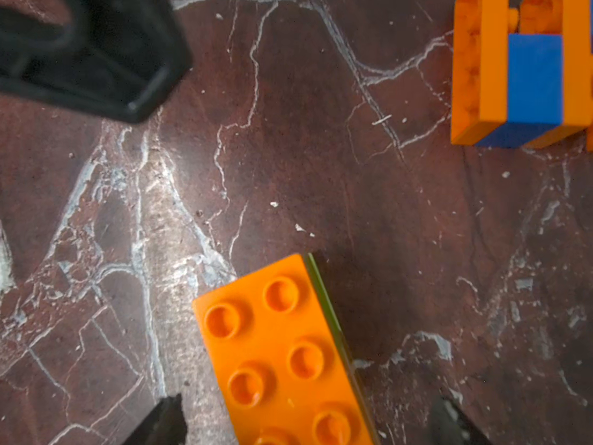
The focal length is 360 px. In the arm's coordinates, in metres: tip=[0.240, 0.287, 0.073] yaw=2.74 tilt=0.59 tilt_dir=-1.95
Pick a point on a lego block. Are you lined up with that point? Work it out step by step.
Lego block: at (270, 329)
Where the gripper would land: (304, 415)
Error right in the picture ≈ -0.009 m
Error up in the picture ≈ 0.020 m
Picture right, in the arm's axes = (cos(yaw), sin(yaw)) = (cos(2.74), sin(2.74)) = (-0.920, 0.391)
Picture up, in the arm's axes = (-sin(yaw), cos(yaw)) = (-0.391, -0.920)
Move = error right × picture right + error up × picture up = -0.009 × (-0.920, 0.391) + 0.020 × (-0.391, -0.920) = (0.000, -0.022) m
Goal = tip + move = (0.240, 0.287) + (0.000, -0.022) = (0.240, 0.265) m
Length of the move = √(0.000² + (-0.022)²) = 0.022 m
Lined up (within 0.02 m)? 0.022 ≥ 0.02, so no
